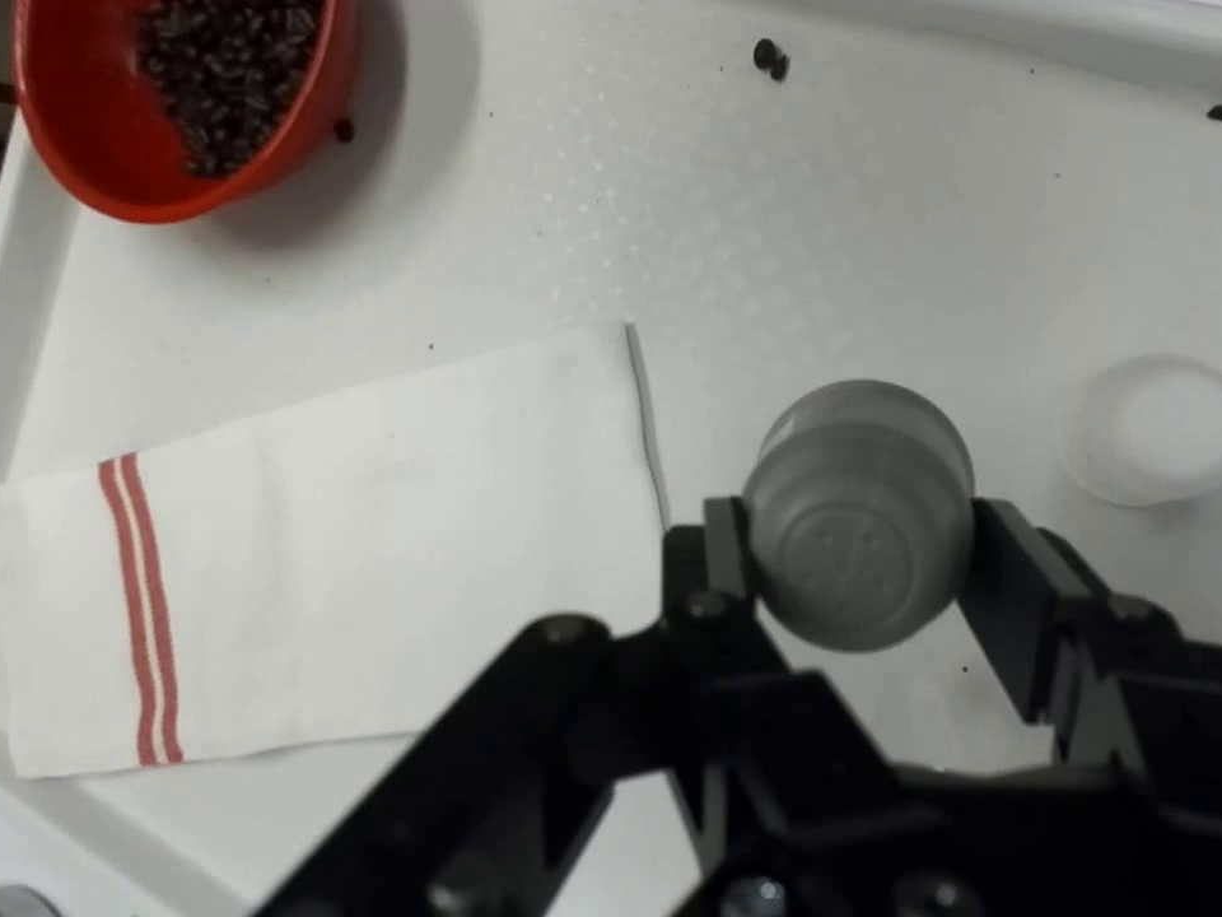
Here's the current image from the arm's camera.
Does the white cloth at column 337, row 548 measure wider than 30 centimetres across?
Nope
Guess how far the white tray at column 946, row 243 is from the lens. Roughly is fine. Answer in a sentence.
Its depth is about 31 centimetres.
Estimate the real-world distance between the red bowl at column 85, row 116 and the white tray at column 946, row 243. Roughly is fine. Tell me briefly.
Roughly 36 centimetres in a straight line.
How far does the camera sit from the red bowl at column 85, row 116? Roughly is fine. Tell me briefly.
Maybe 40 centimetres.
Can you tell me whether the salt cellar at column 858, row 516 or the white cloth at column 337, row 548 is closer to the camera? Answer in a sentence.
It looks like the salt cellar is nearer.
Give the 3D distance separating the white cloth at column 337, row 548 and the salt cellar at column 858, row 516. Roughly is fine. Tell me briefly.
30 centimetres or so.
